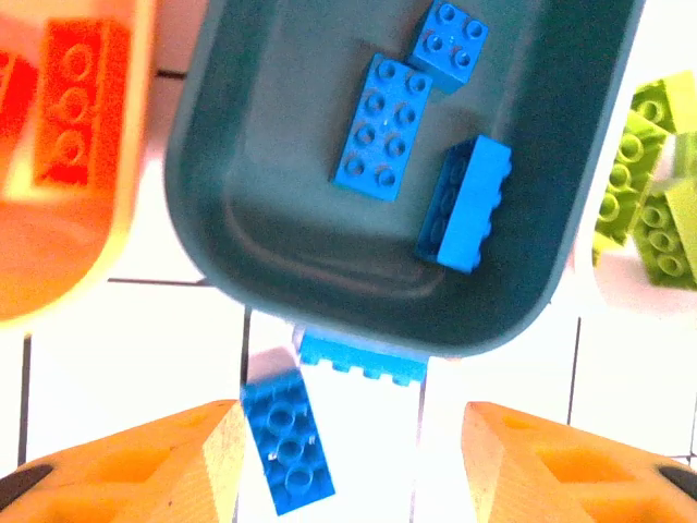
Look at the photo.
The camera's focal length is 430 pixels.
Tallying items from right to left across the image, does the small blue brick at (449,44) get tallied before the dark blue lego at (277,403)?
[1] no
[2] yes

2

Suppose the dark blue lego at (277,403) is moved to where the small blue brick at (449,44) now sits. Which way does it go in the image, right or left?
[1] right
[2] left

1

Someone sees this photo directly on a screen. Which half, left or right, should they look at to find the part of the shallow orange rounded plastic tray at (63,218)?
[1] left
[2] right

1

